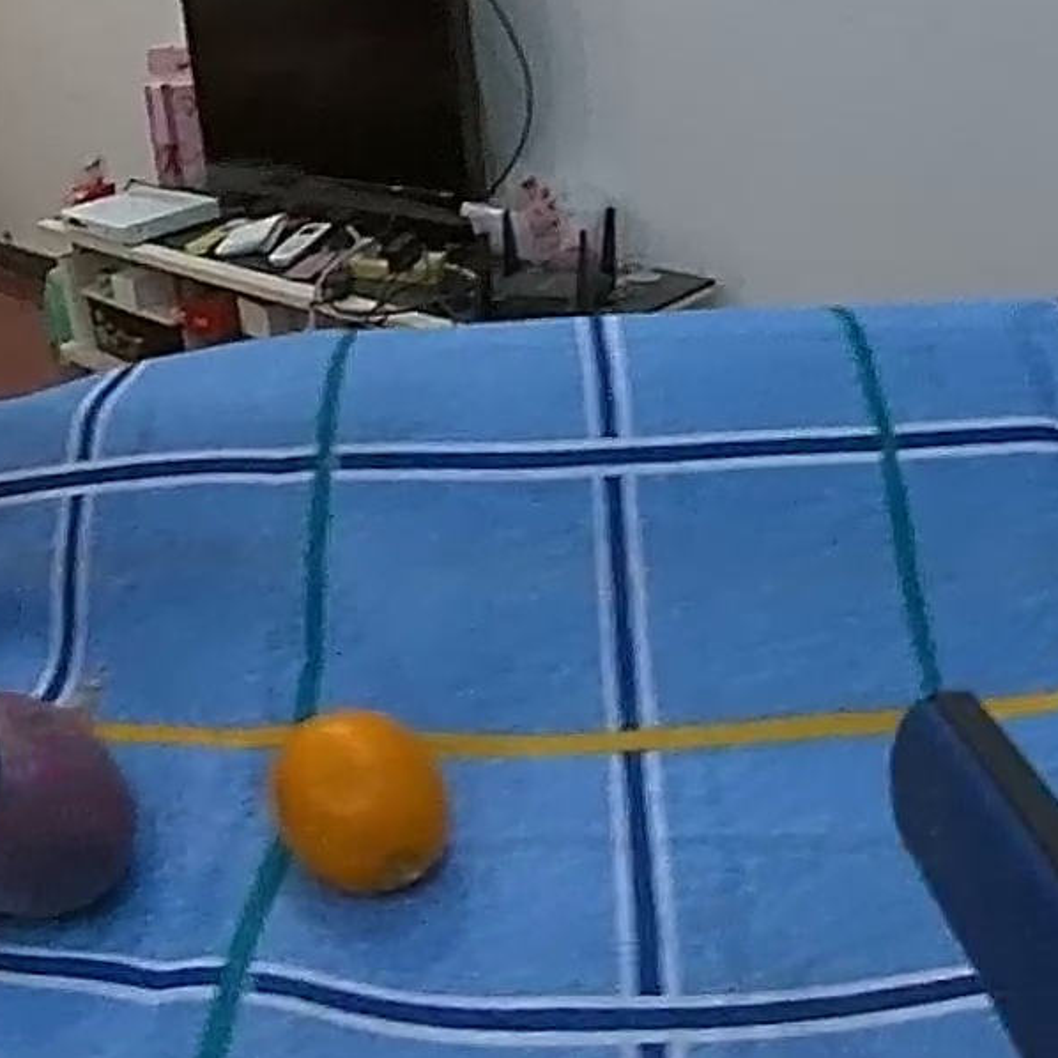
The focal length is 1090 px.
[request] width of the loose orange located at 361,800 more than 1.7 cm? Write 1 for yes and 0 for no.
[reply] 1
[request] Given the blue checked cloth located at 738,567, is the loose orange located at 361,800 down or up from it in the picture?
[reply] down
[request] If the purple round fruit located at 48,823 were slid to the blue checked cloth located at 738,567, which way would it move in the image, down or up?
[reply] up
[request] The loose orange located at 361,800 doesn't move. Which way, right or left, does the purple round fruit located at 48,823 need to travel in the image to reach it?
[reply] right
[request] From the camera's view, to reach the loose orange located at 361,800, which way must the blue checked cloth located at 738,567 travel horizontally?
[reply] left
